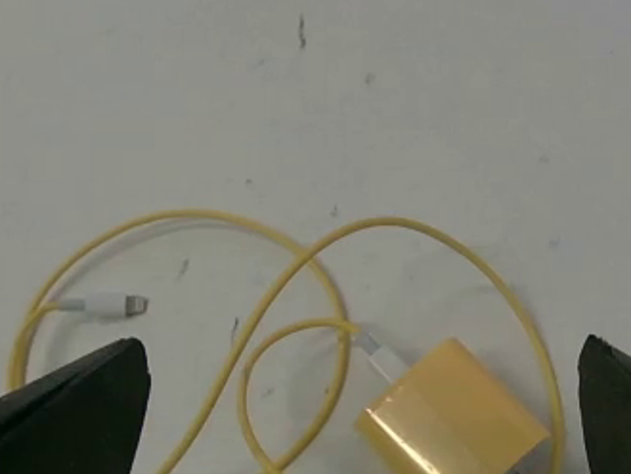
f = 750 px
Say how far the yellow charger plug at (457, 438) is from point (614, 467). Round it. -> Around 10 centimetres
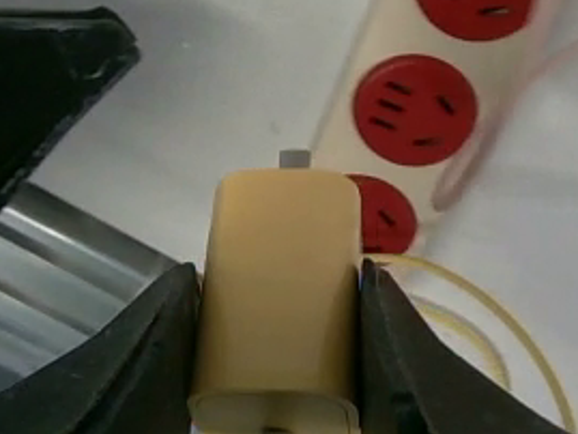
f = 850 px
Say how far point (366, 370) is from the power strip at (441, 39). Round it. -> Around 14 centimetres
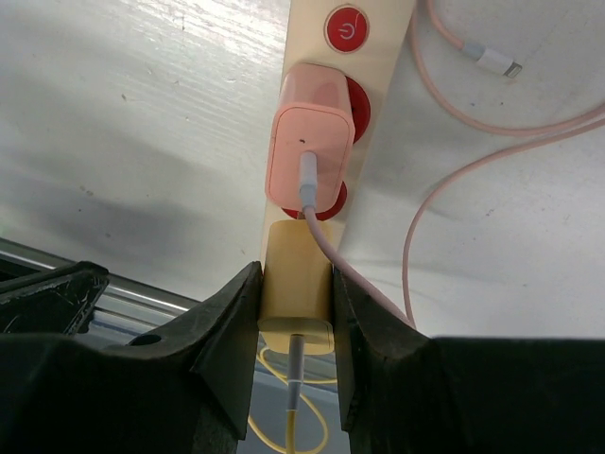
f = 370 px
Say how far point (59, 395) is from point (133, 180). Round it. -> Around 23 centimetres
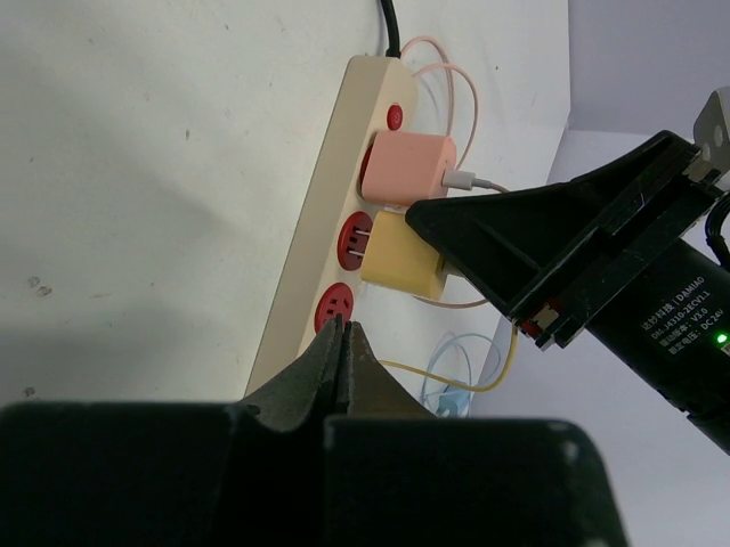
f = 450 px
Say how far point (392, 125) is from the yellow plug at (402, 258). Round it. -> Around 9 centimetres
